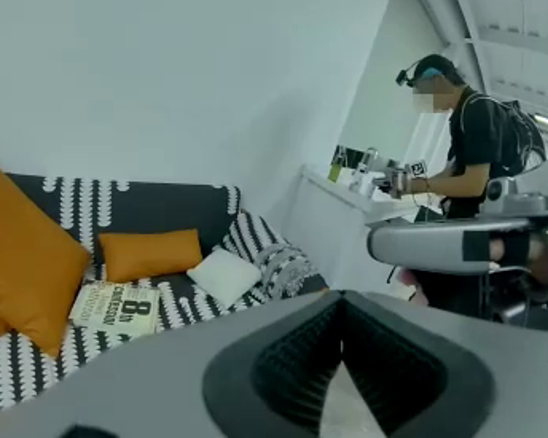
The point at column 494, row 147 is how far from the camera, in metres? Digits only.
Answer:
0.616
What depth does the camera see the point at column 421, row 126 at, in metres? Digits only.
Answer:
2.259
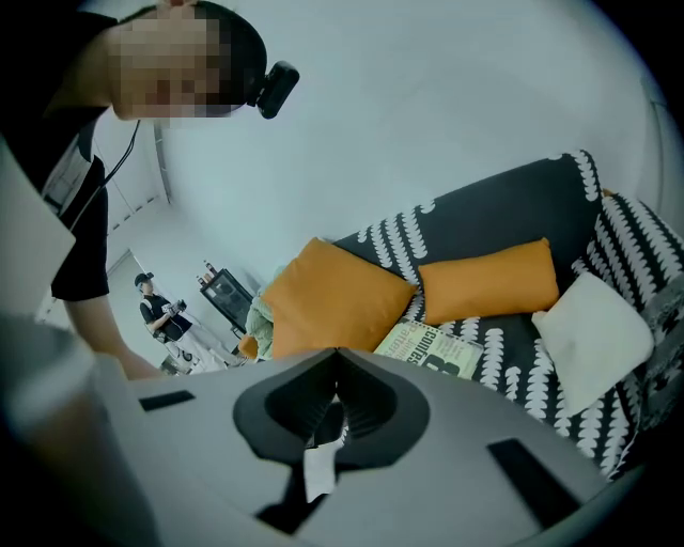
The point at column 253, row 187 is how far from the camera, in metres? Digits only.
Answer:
0.803
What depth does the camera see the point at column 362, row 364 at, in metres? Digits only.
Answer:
0.086
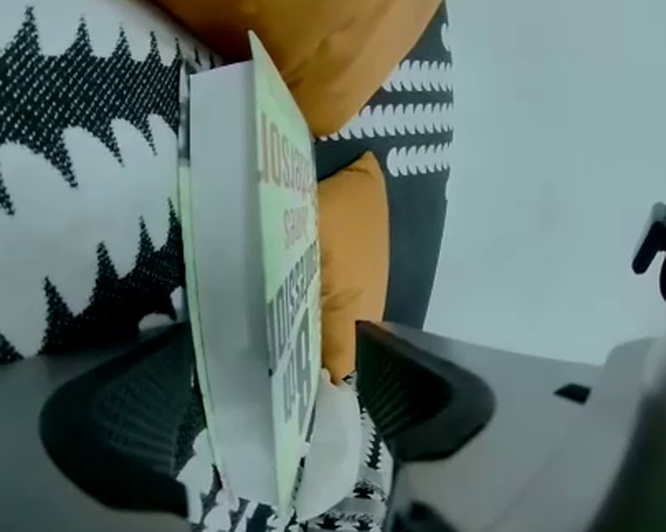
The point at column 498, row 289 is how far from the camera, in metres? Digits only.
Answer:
0.639
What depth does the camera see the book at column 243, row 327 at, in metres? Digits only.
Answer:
0.083
